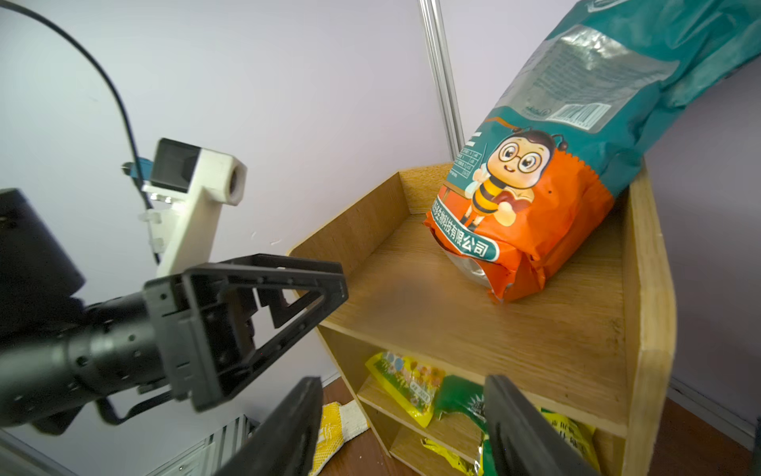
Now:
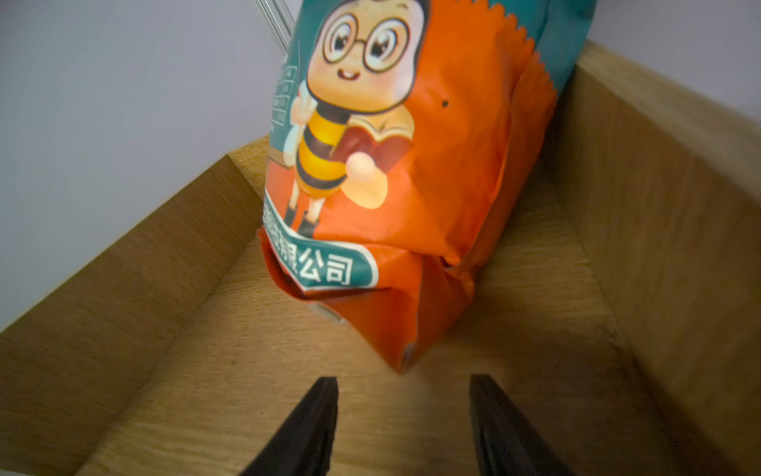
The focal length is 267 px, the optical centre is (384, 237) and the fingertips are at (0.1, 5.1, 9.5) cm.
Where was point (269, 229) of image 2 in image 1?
[441, 223]
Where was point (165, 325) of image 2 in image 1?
[352, 260]
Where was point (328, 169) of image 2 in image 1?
[489, 205]
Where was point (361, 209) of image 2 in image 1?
[500, 225]
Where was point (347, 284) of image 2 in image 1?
[482, 256]
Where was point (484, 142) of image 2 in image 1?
[564, 210]
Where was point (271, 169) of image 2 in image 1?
[450, 194]
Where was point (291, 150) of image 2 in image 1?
[471, 191]
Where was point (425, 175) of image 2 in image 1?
[533, 218]
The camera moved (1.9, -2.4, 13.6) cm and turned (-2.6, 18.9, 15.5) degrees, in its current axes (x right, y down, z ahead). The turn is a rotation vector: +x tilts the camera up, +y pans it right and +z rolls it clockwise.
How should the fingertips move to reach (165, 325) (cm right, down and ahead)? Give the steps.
Same point in image 1: (352, 260)
Lens distortion: small
Corrected for the turn = (352, 260) rotated by (2.6, -18.9, -15.5) degrees = (264, 271)
Shift in x = 264 - 165 = 99 px
Pixels from centre = 264 - 384 = -120 px
Depth = (focal length * move right - pixels from centre * move ahead) / shift = (267 * 1.9 - (-120) * 13.6) / 99 = (507.3 - (-1632)) / 99 = 2139.3 / 99 = 21.6 cm
Right of the camera ~ -17.8 cm
Down from the camera ~ 6.6 cm
From the fingertips = (right, down, depth) - fingertips = (-17.8, 6.6, 21.6) - (0.1, 5.1, 9.5) = (-17.9, 1.5, 12.1) cm
Would closing now pinch that exact spot? no
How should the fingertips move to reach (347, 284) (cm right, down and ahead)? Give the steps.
Same point in image 1: (482, 256)
Lens distortion: small
Corrected for the turn = (482, 256) rotated by (2.6, -18.9, -15.5) degrees = (391, 229)
Shift in y = 229 - 284 = -55 px
Pixels from centre = 229 - 237 = -8 px
Depth = (focal length * move down - pixels from centre * move ahead) / shift = (267 * (-2.4) - (-8) * 13.6) / (-55) = (-640.8 - (-108.8)) / (-55) = -532 / (-55) = 9.7 cm
Right of the camera = (x - centre x) * depth / focal length = (347 - 384) * 9.7 / 267 = -1.3 cm
Down from the camera = (y - centre y) * depth / focal length = (284 - 237) * 9.7 / 267 = 1.7 cm
From the fingertips = (right, down, depth) - fingertips = (-1.3, 1.7, 9.7) - (0.1, 5.1, 9.5) = (-1.4, -3.4, 0.2) cm
Would closing now pinch that exact spot? no
